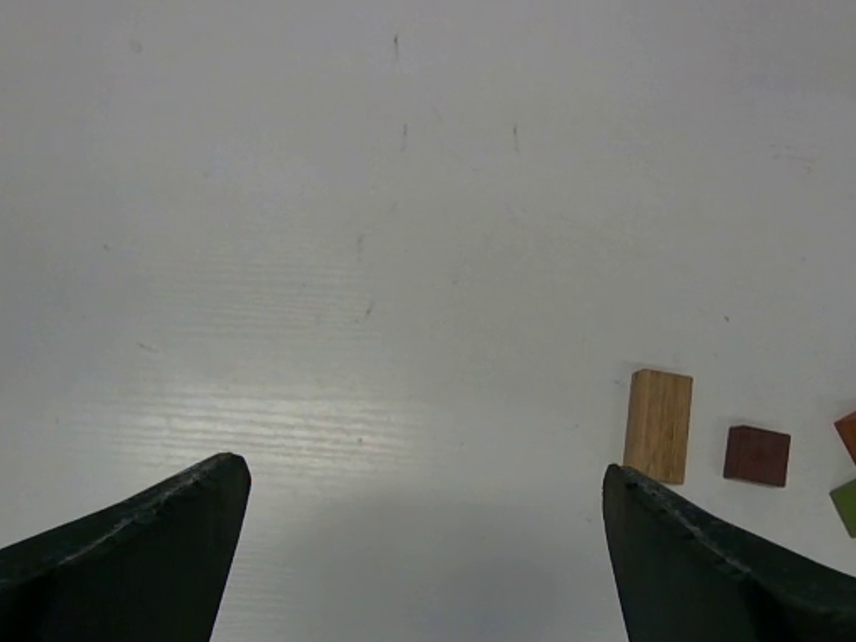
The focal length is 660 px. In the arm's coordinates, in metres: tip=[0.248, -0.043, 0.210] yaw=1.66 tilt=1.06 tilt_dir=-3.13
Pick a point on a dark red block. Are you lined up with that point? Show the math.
Dark red block: pixel (758, 453)
Where the gripper would land if it went straight down: (384, 497)
Gap right in the image ≈ 0.202 m
Gap up in the image ≈ 0.025 m
Image right, in the arm's axes = (cos(yaw), sin(yaw)) = (cos(1.66), sin(1.66)) = (-0.089, 0.996)
Image up, in the arm's axes = (-sin(yaw), cos(yaw)) = (-0.996, -0.089)
Move = gap right × image right + gap up × image up = 0.202 × (-0.089, 0.996) + 0.025 × (-0.996, -0.089) = (-0.043, 0.199) m
Target = tip + move = (0.248, -0.043) + (-0.043, 0.199) = (0.205, 0.156) m
Distance to move = √((-0.043)² + 0.199²) = 0.204 m
Lined up (within 0.02 m)? 0.204 ≥ 0.02, so no
